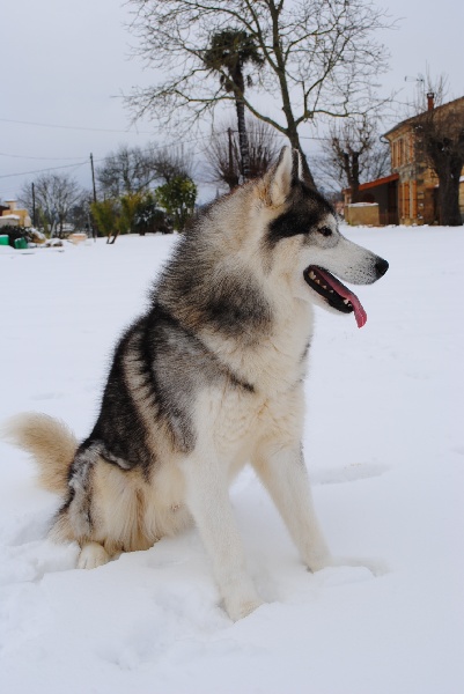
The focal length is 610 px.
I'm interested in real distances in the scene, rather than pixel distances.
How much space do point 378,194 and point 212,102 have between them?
22920 millimetres

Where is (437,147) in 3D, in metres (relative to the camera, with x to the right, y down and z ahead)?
(7.44, -7.21, 22.00)

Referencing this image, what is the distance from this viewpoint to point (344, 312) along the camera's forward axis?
94.3 inches

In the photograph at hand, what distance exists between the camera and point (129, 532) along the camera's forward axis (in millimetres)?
2705

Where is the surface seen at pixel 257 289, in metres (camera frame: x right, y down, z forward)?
(0.10, -0.22, 2.37)

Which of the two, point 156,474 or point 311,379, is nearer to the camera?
point 156,474

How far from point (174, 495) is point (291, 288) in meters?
1.00

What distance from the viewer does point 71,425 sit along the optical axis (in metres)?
3.99

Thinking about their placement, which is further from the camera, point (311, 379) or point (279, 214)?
point (311, 379)

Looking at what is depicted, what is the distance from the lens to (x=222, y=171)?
30.7 m

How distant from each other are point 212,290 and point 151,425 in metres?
0.62

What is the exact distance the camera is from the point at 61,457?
10.4 feet

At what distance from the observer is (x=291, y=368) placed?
234 centimetres

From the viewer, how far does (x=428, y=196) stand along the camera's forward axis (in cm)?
3136

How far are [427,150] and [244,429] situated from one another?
22.5 m

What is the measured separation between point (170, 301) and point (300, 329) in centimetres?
54

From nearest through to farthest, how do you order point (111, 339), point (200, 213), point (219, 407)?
1. point (219, 407)
2. point (200, 213)
3. point (111, 339)

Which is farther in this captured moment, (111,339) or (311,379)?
(111,339)

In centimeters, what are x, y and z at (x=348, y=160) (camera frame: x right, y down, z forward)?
(855, -1368, 4459)

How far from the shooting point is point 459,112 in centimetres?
2200

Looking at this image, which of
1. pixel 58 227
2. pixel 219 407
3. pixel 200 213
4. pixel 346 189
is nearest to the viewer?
pixel 219 407

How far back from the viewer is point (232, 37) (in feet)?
68.2

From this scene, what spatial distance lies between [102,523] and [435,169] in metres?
22.6
